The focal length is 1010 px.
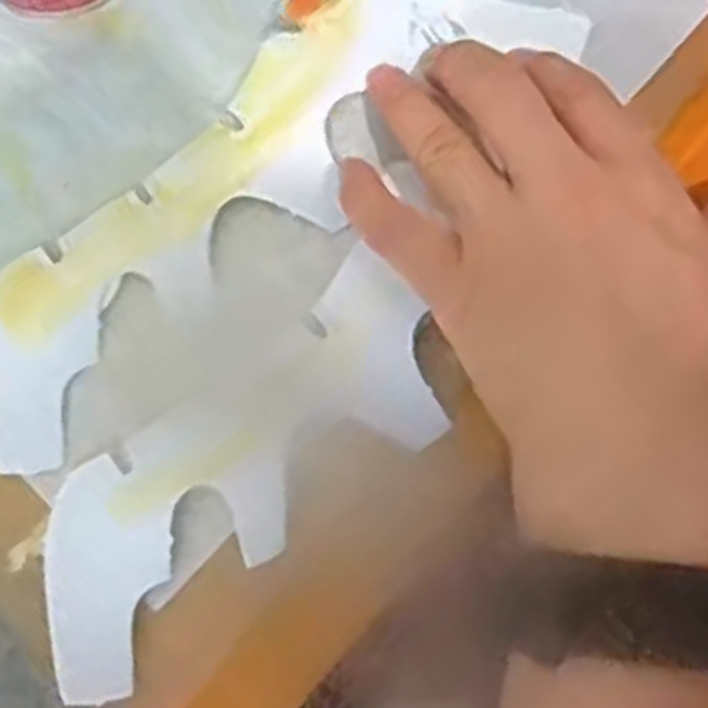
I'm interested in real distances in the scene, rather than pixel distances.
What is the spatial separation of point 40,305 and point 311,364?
0.085 m

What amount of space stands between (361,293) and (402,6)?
9.8cm

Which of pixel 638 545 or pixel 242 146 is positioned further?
pixel 242 146

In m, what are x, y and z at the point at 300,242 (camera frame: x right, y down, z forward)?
(-0.017, -0.034, 0.308)

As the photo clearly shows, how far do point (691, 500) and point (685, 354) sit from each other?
3.5 centimetres

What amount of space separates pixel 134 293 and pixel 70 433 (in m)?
0.046

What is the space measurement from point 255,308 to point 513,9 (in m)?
0.129

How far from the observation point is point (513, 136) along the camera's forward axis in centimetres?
27.0

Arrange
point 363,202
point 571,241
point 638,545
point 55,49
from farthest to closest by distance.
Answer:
point 55,49 → point 363,202 → point 571,241 → point 638,545

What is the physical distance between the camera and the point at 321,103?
1.038ft

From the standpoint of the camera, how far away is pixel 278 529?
0.972 ft

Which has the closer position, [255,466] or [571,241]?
[571,241]

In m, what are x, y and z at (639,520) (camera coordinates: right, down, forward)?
(0.062, 0.036, 0.226)

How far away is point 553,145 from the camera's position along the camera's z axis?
268 mm

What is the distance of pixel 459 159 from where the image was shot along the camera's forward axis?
27.8 cm

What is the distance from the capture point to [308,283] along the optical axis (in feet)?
1.007

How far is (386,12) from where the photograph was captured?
12.74 inches

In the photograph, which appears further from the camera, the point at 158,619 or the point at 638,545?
the point at 158,619

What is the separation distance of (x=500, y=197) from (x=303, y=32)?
10.0 cm

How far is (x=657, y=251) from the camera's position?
249 millimetres

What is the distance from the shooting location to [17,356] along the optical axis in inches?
11.87

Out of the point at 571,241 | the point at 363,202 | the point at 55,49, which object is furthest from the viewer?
the point at 55,49

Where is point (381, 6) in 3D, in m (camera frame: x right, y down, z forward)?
(0.009, -0.113, 0.324)
